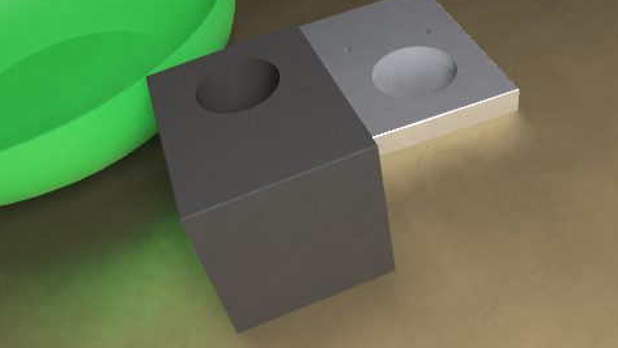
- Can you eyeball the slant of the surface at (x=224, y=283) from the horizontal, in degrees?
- 90 degrees.
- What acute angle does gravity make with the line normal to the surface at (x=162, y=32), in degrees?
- 26 degrees.
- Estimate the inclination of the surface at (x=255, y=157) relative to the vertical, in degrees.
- 90 degrees.
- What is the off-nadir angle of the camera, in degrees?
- 44 degrees.
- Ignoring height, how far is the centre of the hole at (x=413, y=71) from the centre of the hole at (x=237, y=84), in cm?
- 10 cm.
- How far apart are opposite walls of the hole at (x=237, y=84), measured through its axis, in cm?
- 4 cm.
